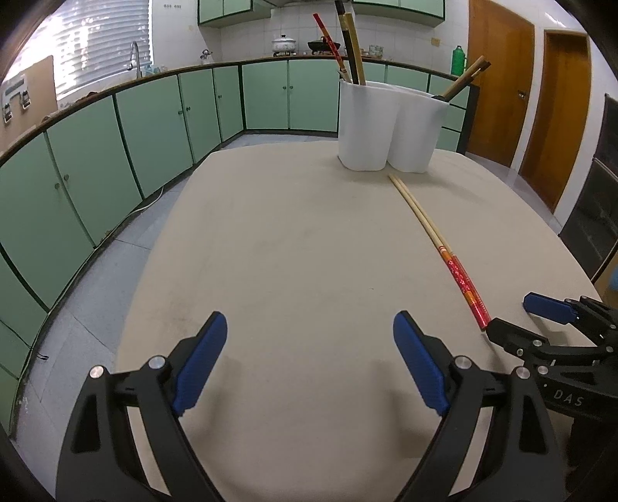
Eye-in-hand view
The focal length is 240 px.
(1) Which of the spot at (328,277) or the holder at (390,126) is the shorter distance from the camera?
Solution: The spot at (328,277)
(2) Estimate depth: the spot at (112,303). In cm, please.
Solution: Approx. 69.8 centimetres
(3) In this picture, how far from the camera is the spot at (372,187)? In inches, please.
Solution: Approx. 11.1 inches
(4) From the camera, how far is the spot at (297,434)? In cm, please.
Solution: Approx. 10.1 centimetres
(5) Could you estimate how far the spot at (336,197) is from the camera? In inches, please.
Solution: Approx. 10.3 inches
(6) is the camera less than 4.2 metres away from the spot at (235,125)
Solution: Yes
